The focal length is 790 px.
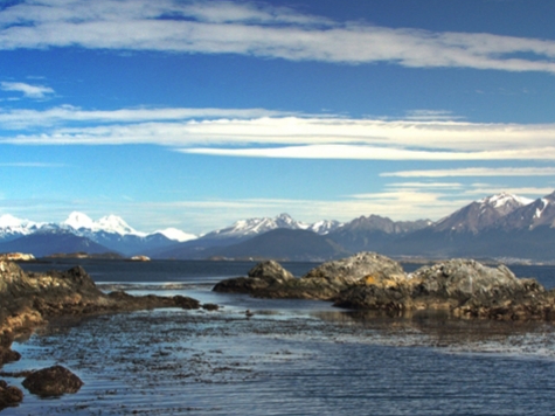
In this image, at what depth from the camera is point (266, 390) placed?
102 feet

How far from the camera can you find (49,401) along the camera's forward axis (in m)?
28.3

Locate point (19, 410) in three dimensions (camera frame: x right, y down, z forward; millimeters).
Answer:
(-8763, 6910, 26541)

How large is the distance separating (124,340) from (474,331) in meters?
26.2

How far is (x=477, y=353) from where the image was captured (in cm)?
4493

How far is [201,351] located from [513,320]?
35.0 meters

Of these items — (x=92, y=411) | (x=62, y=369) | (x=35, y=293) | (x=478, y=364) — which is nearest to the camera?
(x=92, y=411)

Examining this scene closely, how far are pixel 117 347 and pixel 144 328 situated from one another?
12465 mm

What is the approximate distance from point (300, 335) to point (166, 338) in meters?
9.32

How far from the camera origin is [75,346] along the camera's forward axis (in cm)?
4647

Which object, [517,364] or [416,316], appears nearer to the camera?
[517,364]

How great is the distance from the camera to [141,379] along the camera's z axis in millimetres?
34152

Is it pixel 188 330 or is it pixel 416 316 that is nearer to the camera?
pixel 188 330

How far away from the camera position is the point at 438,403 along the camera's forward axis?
1129 inches

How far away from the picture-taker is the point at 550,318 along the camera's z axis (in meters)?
70.4

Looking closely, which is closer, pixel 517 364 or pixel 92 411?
pixel 92 411

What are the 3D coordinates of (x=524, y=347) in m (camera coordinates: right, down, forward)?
(15.36, 8.73, 48.17)

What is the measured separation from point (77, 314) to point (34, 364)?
32.9m

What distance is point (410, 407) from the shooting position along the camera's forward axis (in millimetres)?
27966

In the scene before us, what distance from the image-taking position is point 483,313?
7234cm

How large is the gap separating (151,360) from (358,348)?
1294 cm

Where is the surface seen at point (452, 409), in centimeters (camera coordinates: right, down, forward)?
(627, 722, 2756)

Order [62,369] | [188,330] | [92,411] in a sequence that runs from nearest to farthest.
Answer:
1. [92,411]
2. [62,369]
3. [188,330]
